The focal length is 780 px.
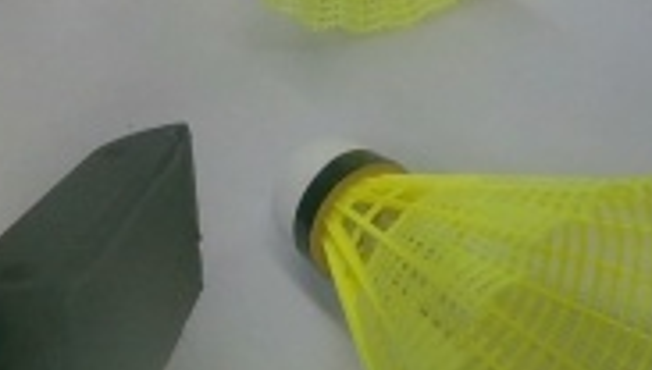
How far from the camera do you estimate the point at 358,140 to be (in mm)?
186

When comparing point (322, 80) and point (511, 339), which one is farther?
point (322, 80)

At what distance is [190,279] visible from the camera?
9.3 cm

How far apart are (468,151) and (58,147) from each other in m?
0.108

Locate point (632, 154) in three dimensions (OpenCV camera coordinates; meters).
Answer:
(0.067, -0.006, 0.164)

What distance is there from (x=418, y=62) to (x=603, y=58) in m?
0.046

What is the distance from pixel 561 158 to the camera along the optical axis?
16.8cm

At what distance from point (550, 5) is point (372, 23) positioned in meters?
0.047

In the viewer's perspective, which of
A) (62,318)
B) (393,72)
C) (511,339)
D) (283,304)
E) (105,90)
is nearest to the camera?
(62,318)

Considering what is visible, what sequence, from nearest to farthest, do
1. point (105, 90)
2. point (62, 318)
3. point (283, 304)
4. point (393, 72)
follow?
point (62, 318) < point (283, 304) < point (393, 72) < point (105, 90)

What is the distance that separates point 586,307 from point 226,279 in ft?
0.256

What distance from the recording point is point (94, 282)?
7.1 centimetres

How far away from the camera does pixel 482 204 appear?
4.93 inches

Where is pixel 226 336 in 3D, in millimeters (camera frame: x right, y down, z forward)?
(-20, 32, 171)

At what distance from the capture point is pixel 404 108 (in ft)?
0.612

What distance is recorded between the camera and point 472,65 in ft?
0.618

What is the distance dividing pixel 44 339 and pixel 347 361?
0.100 m

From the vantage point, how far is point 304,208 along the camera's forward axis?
0.151 meters

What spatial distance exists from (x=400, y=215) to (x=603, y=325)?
4.7 cm

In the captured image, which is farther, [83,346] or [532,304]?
[532,304]

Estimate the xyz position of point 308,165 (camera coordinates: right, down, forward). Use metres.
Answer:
(-0.003, -0.004, 0.155)

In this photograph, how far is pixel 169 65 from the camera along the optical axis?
21.5 cm
